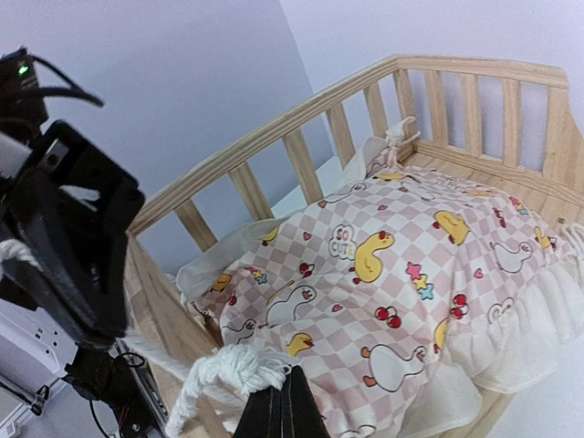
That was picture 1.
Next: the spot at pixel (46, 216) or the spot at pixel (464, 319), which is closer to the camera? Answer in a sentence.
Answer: Depth-wise, of the spot at pixel (46, 216) and the spot at pixel (464, 319), the nearer is the spot at pixel (46, 216).
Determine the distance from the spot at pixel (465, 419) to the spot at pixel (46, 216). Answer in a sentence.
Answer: Measured in 3D, the distance from the spot at pixel (465, 419) to the spot at pixel (46, 216) is 32.8 cm.
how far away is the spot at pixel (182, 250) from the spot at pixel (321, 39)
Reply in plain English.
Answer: Straight-line distance, the spot at pixel (321, 39) to the spot at pixel (182, 250): 59.9 cm.
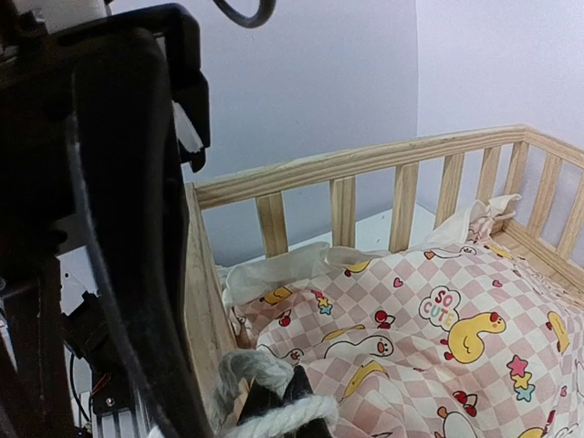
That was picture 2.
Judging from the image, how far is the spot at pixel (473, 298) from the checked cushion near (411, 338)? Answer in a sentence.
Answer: A straight line from the spot at pixel (473, 298) to the checked cushion near (411, 338) would be 5.9 cm long.
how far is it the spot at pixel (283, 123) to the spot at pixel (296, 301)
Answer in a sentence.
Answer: Going straight from the spot at pixel (283, 123) to the spot at pixel (296, 301) covers 38.7 cm.
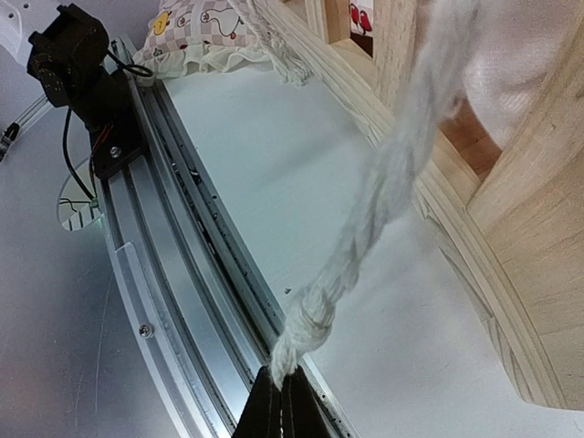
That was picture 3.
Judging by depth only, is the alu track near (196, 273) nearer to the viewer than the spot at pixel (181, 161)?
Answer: Yes
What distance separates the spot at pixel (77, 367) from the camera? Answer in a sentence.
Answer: Measured from the camera, the spot at pixel (77, 367) is 22.8 cm away.
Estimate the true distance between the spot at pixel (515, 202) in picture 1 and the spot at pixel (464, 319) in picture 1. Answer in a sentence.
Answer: In the real scene, the spot at pixel (515, 202) in picture 1 and the spot at pixel (464, 319) in picture 1 are separated by 18.5 cm, point to point.
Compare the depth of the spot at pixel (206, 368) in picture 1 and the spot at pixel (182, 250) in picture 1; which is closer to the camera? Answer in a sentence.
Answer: Of the spot at pixel (206, 368) in picture 1 and the spot at pixel (182, 250) in picture 1, the shallower in depth is the spot at pixel (206, 368) in picture 1.
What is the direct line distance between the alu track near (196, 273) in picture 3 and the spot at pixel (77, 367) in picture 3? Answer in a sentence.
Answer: The segment joining the alu track near (196, 273) in picture 3 and the spot at pixel (77, 367) in picture 3 has a length of 15.6 cm.
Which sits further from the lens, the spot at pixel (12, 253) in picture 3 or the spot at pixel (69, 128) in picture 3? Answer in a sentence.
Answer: In terms of distance to the camera, between the spot at pixel (69, 128) in picture 3 and the spot at pixel (12, 253) in picture 3 the larger belongs to the spot at pixel (69, 128) in picture 3.
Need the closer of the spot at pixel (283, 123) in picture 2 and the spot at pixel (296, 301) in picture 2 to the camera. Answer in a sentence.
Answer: For the spot at pixel (283, 123) in picture 2 versus the spot at pixel (296, 301) in picture 2, closer to the camera is the spot at pixel (296, 301) in picture 2.
